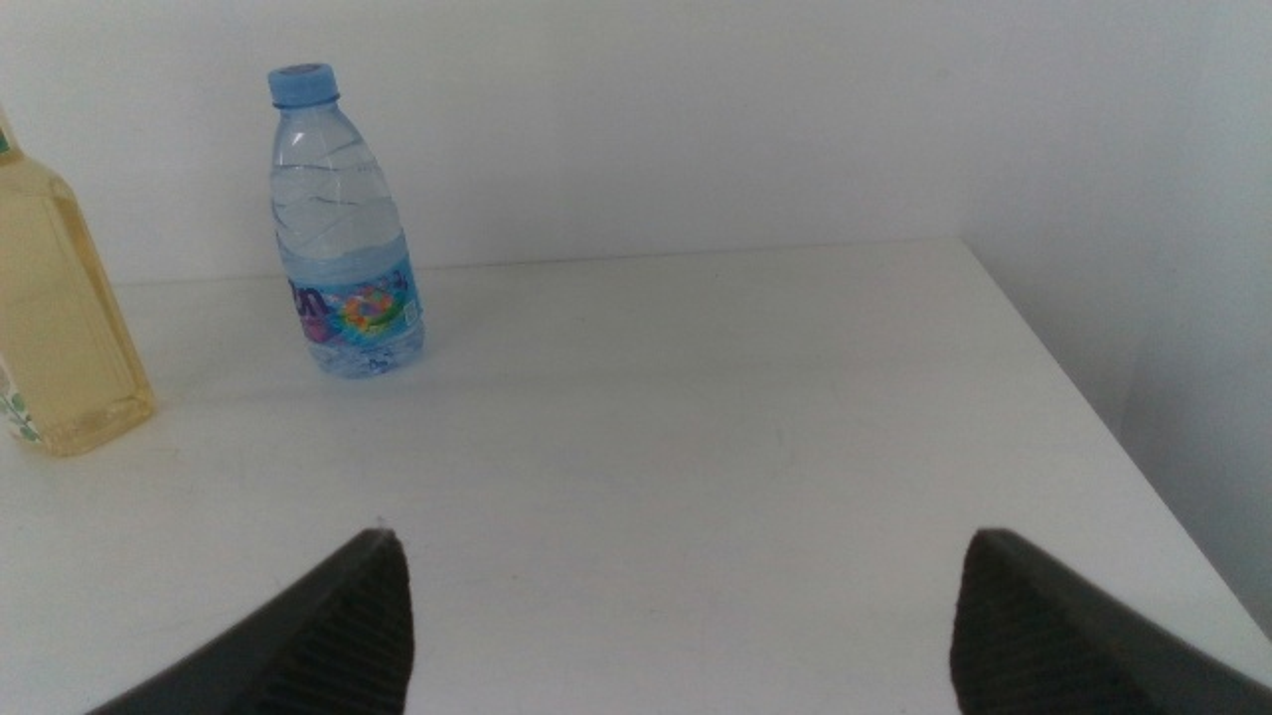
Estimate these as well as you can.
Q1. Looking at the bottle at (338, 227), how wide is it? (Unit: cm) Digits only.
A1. 6.4

